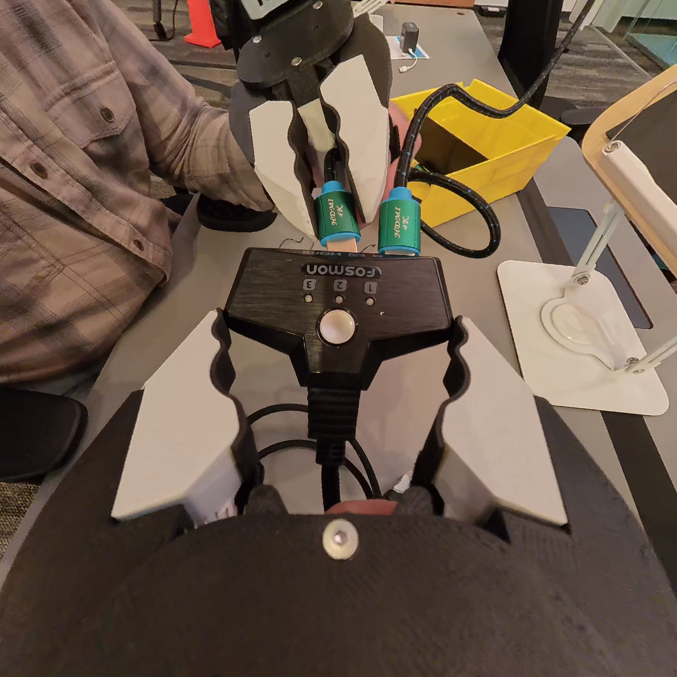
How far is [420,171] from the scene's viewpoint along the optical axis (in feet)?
0.575

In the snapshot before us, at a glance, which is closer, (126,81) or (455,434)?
(455,434)

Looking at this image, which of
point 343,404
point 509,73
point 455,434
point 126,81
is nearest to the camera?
point 455,434

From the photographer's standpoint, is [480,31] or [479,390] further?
[480,31]

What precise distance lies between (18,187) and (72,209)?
0.036m

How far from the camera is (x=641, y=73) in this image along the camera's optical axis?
282.9 centimetres

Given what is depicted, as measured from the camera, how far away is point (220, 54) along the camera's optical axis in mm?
2675

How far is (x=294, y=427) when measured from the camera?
0.312 metres

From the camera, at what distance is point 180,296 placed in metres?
0.395

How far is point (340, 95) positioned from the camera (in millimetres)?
151

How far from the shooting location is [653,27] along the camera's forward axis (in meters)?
3.366

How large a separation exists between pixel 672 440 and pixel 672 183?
26.7 centimetres

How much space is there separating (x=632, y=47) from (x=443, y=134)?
498.3 centimetres

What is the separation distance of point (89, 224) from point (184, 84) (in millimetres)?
235

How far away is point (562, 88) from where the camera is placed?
2563mm

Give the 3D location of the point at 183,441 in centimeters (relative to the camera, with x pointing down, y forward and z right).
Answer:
(2.5, 7.0, -3.7)

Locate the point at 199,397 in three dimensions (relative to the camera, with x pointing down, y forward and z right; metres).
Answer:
(0.017, 0.082, -0.039)

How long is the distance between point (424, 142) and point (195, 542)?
25.51 inches

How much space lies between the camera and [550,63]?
450mm

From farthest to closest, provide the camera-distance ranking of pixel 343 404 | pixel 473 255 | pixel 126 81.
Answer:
pixel 126 81 > pixel 473 255 > pixel 343 404

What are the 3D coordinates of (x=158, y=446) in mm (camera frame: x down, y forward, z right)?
(25, 69, -42)

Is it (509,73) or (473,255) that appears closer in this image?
(473,255)

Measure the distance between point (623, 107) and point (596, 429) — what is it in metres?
0.344
